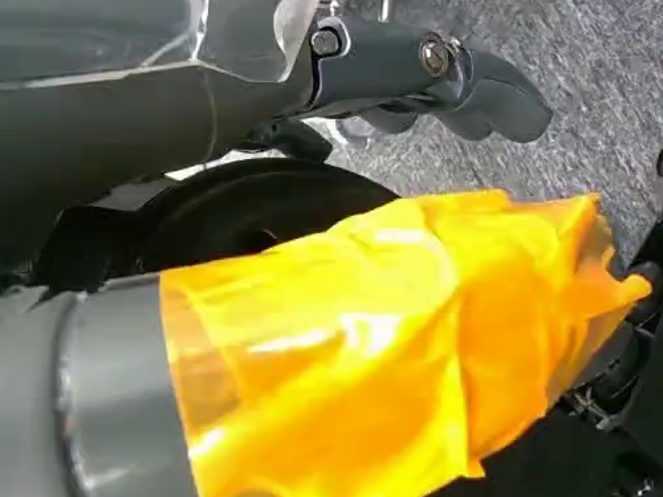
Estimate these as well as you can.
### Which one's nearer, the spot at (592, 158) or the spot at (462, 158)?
spot at (592, 158)

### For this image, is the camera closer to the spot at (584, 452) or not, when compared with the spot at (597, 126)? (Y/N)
Y.

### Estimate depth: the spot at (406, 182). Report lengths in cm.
92.3

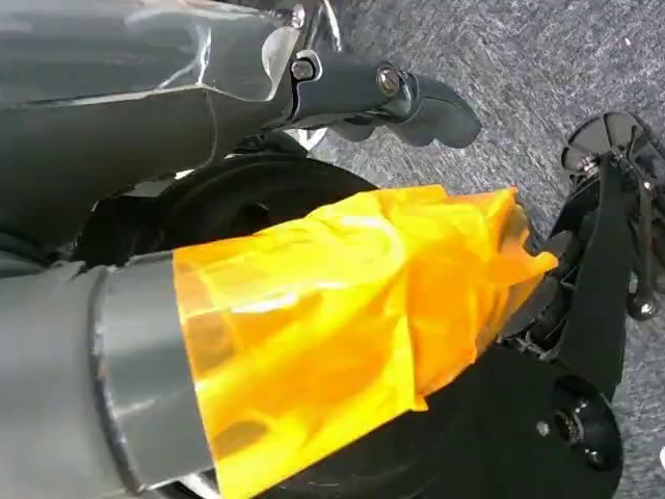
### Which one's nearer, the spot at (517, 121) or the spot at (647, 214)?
spot at (647, 214)

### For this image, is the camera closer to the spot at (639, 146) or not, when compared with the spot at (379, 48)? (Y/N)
Y.

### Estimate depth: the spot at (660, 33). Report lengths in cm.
46.4

